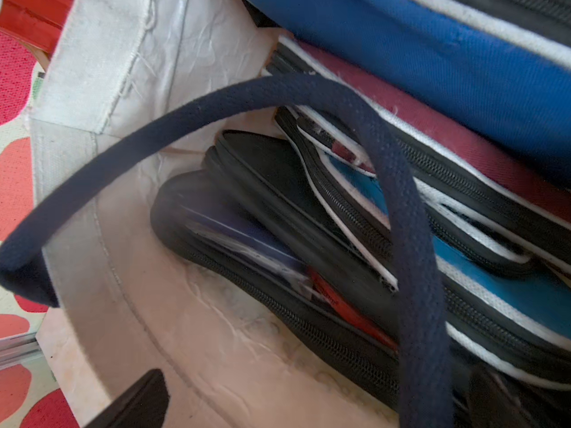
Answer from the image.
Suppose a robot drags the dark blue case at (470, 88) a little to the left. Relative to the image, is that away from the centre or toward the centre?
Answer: Toward the centre
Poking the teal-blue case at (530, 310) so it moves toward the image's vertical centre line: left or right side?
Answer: Right
